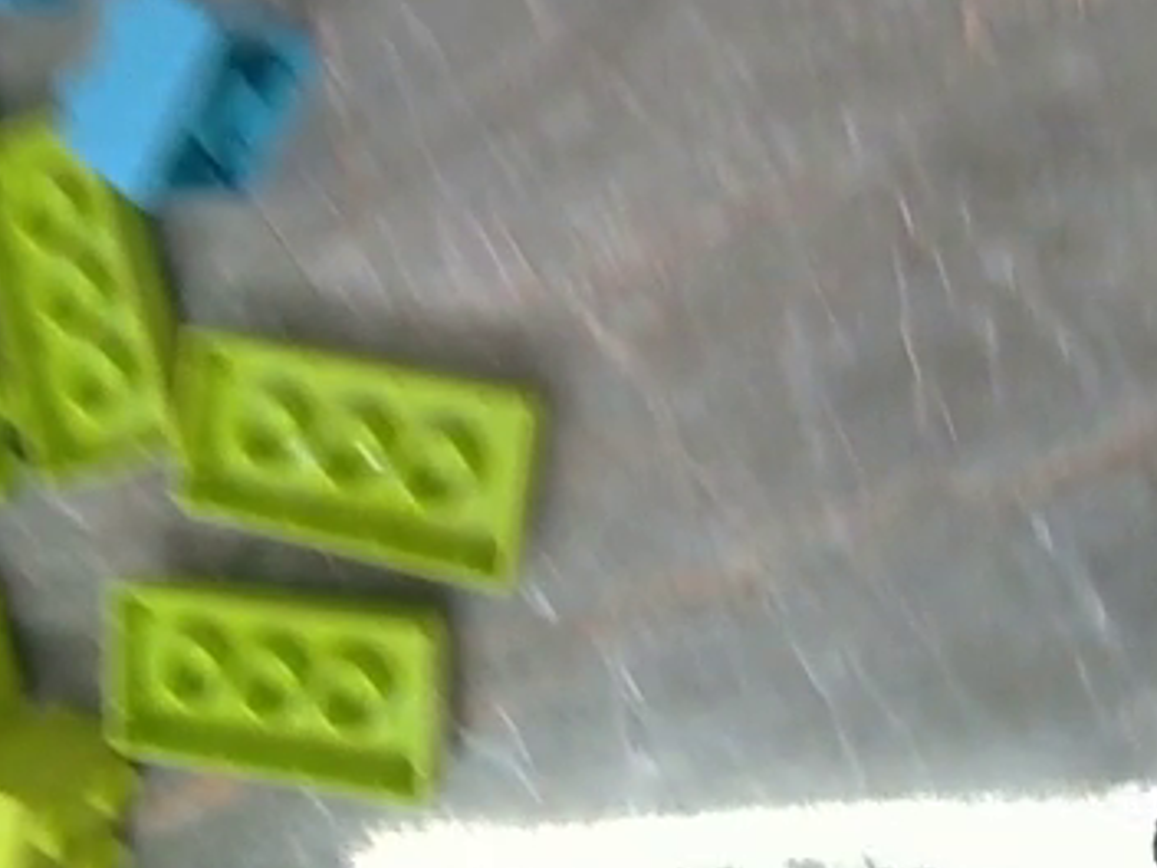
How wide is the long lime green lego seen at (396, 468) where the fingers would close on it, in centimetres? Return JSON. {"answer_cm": 3.3}
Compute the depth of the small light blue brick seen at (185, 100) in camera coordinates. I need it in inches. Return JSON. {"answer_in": 7.9}
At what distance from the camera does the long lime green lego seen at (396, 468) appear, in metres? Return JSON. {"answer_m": 0.219}
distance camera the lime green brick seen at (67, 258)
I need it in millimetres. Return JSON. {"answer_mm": 237}
